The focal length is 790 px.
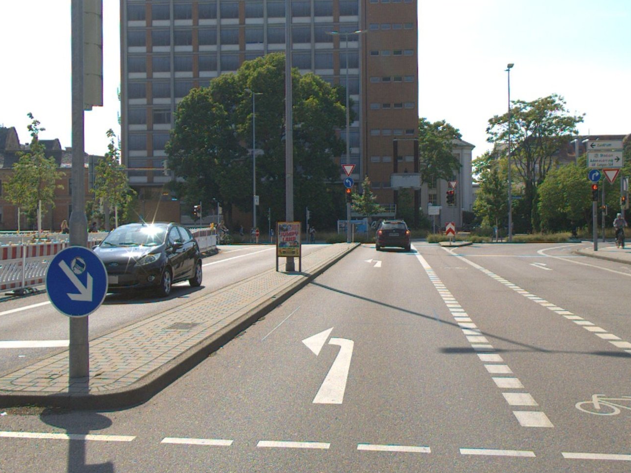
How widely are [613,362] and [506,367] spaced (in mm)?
1347

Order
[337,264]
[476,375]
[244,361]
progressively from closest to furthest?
1. [476,375]
2. [244,361]
3. [337,264]

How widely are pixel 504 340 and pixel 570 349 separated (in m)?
0.90

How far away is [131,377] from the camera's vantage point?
23.0 feet

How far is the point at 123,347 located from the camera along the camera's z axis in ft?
28.5

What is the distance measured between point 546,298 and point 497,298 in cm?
105

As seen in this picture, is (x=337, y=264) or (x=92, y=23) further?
(x=337, y=264)

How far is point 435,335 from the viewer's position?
34.8 ft

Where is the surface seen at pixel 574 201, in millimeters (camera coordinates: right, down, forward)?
(24467, -3162, 74444)

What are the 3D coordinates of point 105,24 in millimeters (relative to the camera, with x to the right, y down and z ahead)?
(-1923, -1846, 7266)

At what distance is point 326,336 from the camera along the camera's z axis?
1054 cm

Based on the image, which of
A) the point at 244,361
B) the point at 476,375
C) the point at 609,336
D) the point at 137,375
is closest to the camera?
the point at 137,375

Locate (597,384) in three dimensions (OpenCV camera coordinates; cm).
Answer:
(266, 133, 745)

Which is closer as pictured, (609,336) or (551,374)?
(551,374)

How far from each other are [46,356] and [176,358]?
1.86m

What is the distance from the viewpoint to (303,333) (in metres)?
10.8

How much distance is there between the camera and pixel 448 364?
857 centimetres

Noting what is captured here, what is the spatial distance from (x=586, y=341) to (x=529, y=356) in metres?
1.58

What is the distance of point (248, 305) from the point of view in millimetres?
12868

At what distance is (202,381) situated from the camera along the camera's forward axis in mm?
7499

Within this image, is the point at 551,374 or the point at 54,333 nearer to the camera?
the point at 551,374

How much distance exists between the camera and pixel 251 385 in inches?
289

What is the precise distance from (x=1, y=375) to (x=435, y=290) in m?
11.2
